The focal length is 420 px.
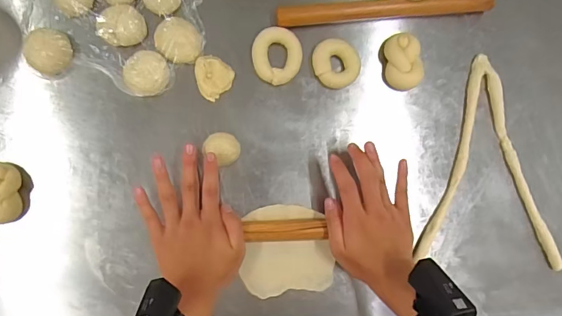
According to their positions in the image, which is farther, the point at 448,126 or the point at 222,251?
the point at 448,126

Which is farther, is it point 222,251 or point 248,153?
point 248,153

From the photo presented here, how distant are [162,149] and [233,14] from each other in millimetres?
206

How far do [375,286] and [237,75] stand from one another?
1.047 ft

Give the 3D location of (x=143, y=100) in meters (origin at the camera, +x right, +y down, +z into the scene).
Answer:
(-0.180, -0.075, 0.551)

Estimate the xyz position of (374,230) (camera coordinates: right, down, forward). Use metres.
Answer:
(0.113, 0.087, 0.503)

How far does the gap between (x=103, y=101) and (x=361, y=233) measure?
0.368 metres

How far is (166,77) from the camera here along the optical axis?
21.20 inches

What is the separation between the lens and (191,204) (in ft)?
1.641

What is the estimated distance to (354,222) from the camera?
19.79 inches

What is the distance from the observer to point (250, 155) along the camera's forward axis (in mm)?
556

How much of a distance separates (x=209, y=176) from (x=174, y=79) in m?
0.145

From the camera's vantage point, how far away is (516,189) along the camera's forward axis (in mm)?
593

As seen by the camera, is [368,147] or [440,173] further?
[440,173]

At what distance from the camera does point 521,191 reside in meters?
0.591

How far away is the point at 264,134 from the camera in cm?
55.8

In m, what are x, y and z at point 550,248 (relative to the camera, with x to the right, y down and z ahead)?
(0.377, 0.127, 0.585)

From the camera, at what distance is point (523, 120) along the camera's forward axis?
1.963ft

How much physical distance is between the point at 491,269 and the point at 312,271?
25.5 centimetres

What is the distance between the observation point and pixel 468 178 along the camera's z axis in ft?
1.933

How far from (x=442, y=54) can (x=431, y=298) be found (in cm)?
34.1
